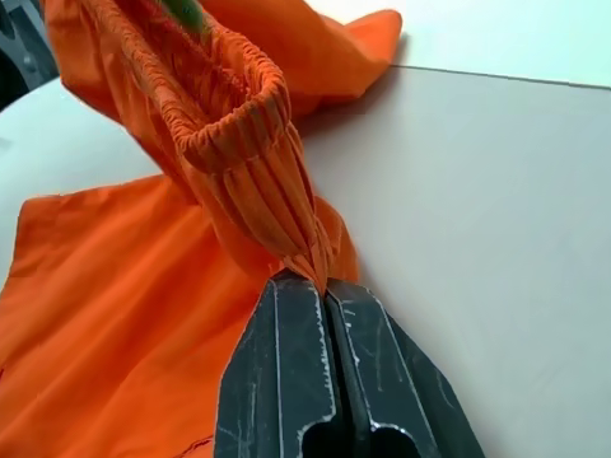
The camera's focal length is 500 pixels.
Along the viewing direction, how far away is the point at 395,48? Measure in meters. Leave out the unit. 0.352
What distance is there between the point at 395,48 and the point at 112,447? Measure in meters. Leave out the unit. 0.300
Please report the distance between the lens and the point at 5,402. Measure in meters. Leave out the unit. 0.212
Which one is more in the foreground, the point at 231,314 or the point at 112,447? point at 112,447
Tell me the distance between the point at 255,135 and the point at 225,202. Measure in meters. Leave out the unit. 0.012
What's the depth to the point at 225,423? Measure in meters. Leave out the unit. 0.058
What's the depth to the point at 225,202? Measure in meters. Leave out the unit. 0.082
